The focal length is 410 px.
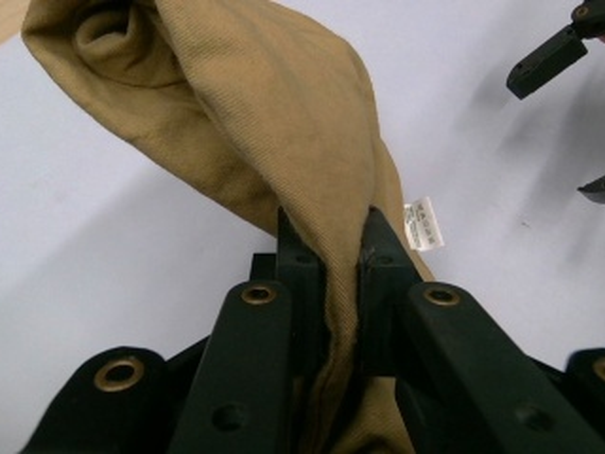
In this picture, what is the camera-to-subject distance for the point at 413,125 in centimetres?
27.0

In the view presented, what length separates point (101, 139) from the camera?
0.869 feet

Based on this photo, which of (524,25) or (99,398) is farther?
(524,25)

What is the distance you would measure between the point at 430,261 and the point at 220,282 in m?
0.12

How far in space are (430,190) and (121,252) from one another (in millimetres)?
183

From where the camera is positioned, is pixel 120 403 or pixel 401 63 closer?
pixel 120 403

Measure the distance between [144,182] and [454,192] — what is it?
7.42 inches

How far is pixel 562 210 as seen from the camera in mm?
243

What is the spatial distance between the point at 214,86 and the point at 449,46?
27.6cm

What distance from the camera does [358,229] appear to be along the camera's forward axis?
98 mm

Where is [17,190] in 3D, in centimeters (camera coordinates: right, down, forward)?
(-17.5, -2.3, 24.7)

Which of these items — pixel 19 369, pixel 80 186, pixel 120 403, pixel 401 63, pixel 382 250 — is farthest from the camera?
pixel 401 63

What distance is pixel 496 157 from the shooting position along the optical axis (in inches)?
10.21

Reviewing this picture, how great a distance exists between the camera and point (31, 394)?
195 mm

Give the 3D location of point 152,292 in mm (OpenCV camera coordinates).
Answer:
(-81, 35, 219)

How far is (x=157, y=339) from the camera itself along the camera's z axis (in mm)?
208

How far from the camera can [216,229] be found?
0.24 metres
